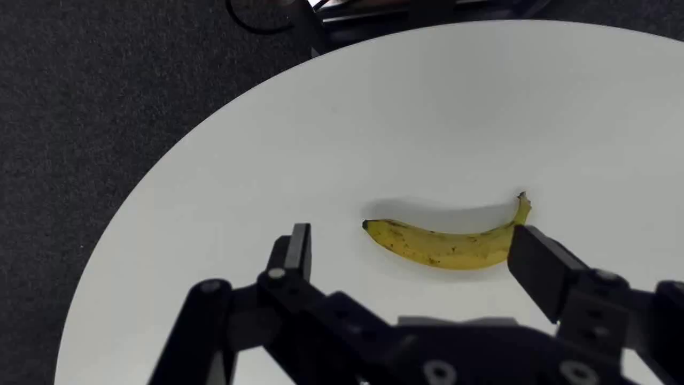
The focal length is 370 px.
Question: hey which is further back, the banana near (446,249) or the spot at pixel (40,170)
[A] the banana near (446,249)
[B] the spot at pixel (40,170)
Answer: B

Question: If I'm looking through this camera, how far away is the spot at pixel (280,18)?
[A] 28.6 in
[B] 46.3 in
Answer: B

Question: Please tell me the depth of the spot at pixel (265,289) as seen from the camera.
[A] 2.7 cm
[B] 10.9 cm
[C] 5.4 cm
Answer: B

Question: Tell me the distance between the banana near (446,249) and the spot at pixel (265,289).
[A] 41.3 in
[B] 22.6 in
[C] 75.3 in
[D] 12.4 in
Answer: D

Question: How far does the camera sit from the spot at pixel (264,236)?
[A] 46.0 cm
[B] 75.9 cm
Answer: A

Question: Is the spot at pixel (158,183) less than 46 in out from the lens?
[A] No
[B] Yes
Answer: B

